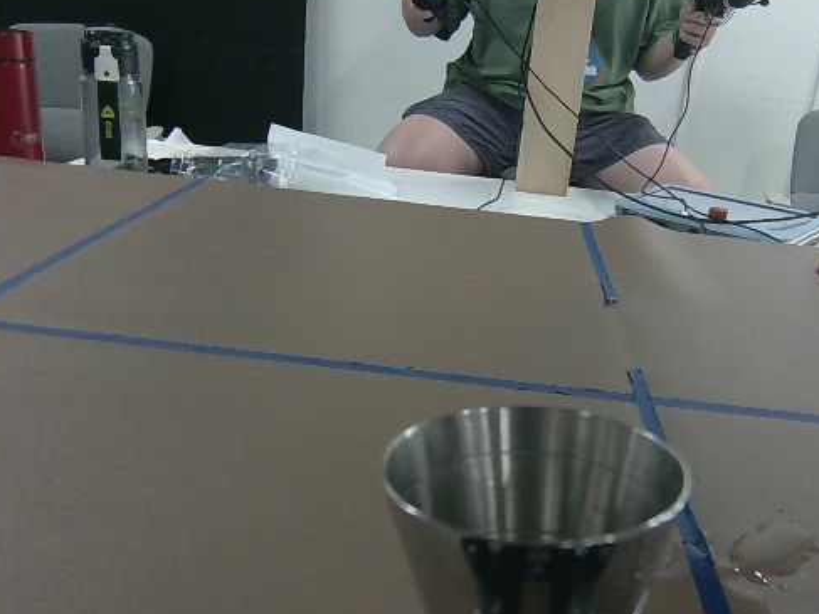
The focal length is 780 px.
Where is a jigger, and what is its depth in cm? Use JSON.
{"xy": [537, 512], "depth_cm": 20.8}
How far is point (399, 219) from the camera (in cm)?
74.4
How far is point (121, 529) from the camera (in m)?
0.299
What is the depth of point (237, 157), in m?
1.086
